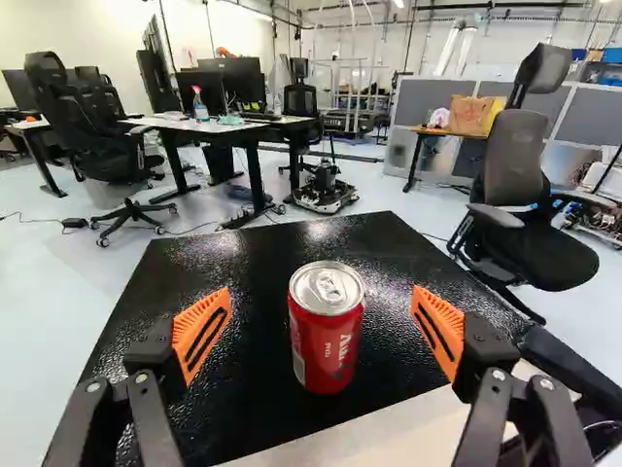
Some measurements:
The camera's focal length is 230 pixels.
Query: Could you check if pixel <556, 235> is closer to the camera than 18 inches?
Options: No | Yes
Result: No
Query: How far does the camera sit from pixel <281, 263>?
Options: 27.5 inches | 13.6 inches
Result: 13.6 inches
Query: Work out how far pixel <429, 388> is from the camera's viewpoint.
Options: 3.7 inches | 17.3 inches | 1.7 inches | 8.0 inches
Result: 8.0 inches
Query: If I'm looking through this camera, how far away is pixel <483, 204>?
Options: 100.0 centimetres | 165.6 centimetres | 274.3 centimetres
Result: 100.0 centimetres
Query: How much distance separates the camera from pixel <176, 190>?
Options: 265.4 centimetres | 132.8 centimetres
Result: 265.4 centimetres
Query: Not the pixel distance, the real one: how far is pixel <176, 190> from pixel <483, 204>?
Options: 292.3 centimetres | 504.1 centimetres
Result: 292.3 centimetres
